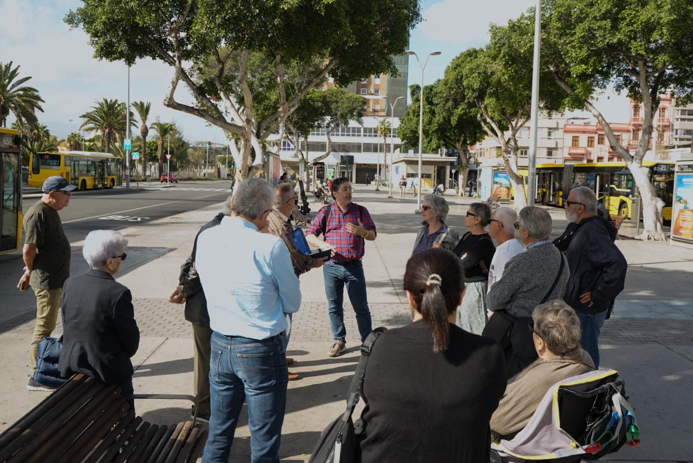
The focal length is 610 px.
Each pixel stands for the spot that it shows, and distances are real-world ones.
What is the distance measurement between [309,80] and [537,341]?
1770 centimetres

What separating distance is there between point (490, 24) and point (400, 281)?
13890 millimetres

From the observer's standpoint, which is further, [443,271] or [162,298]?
[162,298]

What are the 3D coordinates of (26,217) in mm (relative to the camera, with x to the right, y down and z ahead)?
(-2715, -118, 5164)

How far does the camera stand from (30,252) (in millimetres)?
5023

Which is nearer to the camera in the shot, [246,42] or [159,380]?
[159,380]

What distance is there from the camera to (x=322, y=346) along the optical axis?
21.1 ft

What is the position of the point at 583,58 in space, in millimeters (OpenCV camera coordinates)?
(6644, -4854, 17047)

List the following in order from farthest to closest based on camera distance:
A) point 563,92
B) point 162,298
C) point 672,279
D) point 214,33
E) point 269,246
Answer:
point 563,92, point 214,33, point 672,279, point 162,298, point 269,246

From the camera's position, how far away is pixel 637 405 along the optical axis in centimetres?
490

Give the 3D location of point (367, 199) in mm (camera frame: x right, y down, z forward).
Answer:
(1349, -2074, 39906)

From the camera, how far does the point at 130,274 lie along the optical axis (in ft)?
34.0

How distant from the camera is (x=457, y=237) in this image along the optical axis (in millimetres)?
4902

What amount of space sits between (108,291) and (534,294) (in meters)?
2.51

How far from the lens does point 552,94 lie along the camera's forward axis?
2491cm

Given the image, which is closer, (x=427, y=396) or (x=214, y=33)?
(x=427, y=396)

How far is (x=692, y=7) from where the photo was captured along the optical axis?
1520cm

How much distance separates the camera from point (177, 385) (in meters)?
5.08

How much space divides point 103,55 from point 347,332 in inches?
514

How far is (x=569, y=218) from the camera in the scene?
4910mm

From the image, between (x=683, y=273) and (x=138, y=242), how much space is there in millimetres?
11906

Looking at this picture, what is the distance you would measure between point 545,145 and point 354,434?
79.5 metres

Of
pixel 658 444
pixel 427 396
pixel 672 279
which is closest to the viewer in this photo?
pixel 427 396
